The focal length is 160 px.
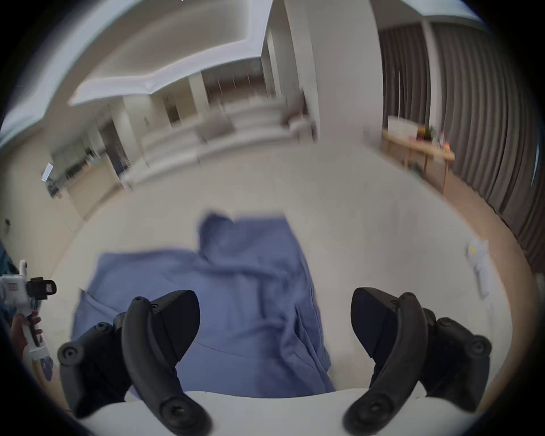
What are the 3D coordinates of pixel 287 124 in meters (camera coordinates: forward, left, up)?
(1.680, -0.183, 1.098)

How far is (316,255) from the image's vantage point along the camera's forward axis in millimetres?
286

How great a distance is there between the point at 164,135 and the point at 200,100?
346.0cm

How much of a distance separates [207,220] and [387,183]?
1.698 ft

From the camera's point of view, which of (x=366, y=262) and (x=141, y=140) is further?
(x=141, y=140)

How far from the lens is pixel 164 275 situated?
297 millimetres

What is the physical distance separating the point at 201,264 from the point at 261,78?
19.235 ft

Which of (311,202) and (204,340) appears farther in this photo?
(311,202)

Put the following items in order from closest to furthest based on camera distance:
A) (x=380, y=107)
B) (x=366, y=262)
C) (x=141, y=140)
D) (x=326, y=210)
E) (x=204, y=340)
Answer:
(x=204, y=340)
(x=366, y=262)
(x=326, y=210)
(x=380, y=107)
(x=141, y=140)

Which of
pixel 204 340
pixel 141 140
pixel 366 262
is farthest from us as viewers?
pixel 141 140

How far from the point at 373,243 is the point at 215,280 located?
308 mm

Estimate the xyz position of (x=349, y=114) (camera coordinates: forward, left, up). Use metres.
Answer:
(1.325, -0.806, 1.073)

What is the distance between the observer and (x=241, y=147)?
1.622m

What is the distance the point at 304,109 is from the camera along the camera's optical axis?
5.230 ft

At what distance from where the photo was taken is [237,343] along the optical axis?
0.616 ft

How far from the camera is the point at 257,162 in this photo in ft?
2.333

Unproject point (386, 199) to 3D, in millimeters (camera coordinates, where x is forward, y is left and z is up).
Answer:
(360, -306, 50)

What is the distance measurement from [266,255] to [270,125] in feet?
7.038

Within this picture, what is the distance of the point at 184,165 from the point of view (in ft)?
5.519

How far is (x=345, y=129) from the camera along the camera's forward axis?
143.3 cm

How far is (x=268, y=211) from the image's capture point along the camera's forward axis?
40.6 cm

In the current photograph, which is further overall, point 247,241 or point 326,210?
point 326,210

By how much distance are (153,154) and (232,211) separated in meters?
2.557
